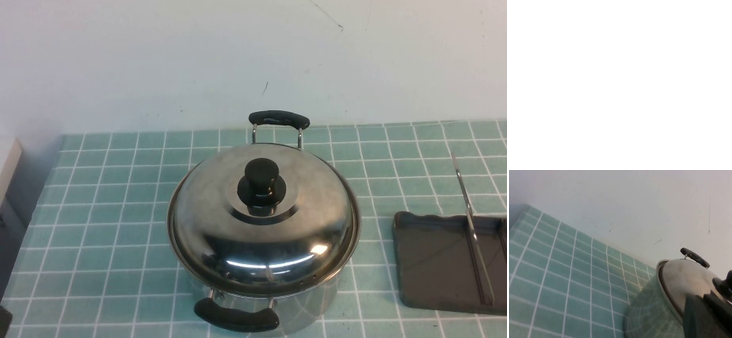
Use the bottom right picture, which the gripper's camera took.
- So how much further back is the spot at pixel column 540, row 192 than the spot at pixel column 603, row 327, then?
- Approximately 13.8 centimeters
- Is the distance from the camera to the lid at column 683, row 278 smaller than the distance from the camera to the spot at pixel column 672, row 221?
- Yes
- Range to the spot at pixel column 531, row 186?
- Approximately 50.0 centimeters
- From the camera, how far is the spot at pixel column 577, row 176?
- Approximately 49.5 centimeters
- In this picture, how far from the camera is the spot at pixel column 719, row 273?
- Approximately 72.8 centimeters
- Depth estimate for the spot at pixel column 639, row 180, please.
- Approximately 51.4 centimeters
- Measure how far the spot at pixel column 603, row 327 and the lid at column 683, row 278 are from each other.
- Approximately 16.1 centimeters
